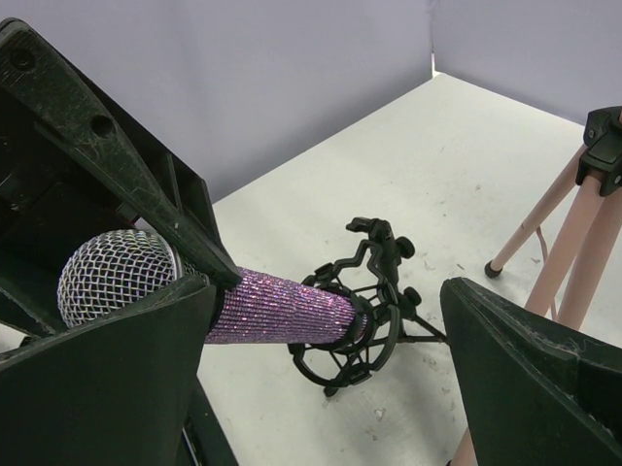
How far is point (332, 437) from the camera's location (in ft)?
1.422

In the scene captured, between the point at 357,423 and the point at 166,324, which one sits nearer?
the point at 166,324

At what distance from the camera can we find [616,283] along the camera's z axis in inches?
18.34

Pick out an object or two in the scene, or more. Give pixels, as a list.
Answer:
- black mic holder (378, 253)

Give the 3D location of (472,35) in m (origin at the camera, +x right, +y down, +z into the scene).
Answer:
(0.305, -0.373, 0.773)

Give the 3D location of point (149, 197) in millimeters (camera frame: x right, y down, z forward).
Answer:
(-63, -14, 168)

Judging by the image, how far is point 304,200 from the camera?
0.707 metres

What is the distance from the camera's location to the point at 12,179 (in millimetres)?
179

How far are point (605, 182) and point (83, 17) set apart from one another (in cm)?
61.5

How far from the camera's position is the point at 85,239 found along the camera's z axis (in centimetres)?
20.6

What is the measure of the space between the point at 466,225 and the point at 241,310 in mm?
458

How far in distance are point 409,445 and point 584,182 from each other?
1.016 ft

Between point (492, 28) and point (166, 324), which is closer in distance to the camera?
point (166, 324)

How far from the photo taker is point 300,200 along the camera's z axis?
0.710m

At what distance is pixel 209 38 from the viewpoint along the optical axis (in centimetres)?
64.2

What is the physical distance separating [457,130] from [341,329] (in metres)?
0.550

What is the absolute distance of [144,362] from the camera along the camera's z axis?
9.9cm

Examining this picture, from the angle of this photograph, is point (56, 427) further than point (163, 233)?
No
